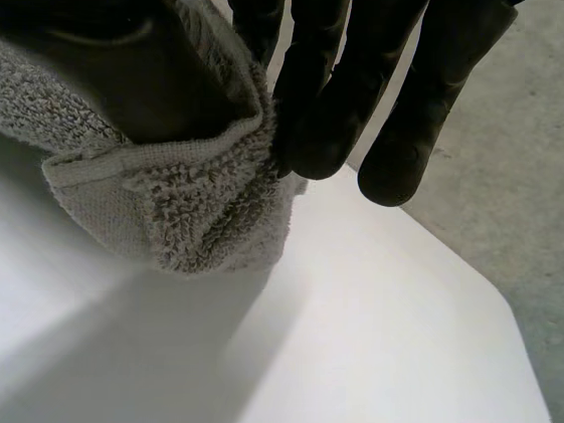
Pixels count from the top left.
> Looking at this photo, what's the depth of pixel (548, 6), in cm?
Its depth is about 53.3 cm.
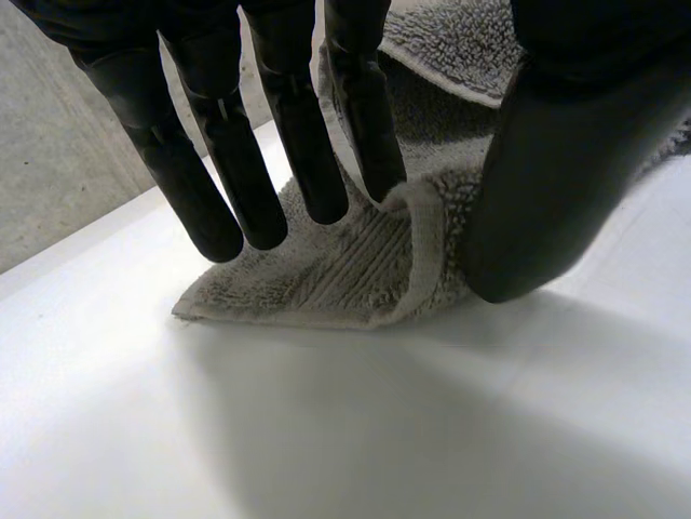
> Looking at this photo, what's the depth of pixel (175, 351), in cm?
Its depth is about 24.8 cm.
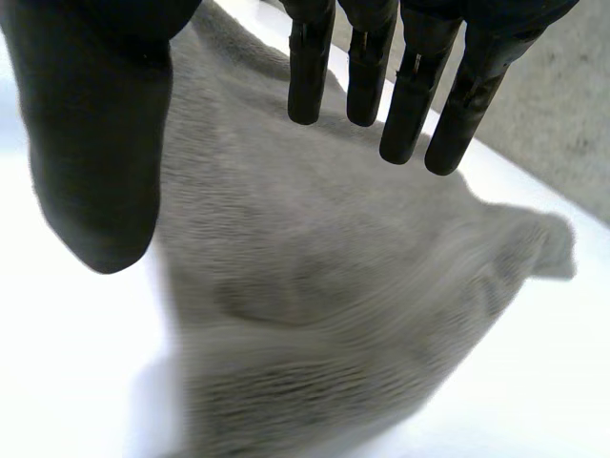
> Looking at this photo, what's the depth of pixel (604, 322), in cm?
Its depth is about 36.0 cm.
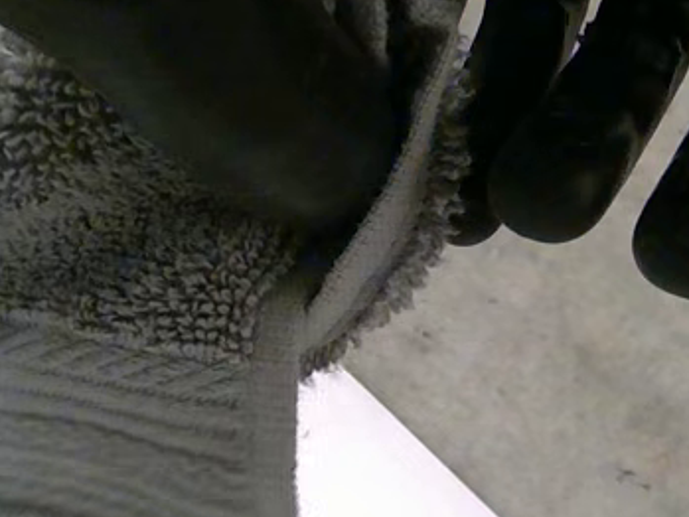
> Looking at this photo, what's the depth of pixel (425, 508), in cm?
Its depth is about 60.3 cm.
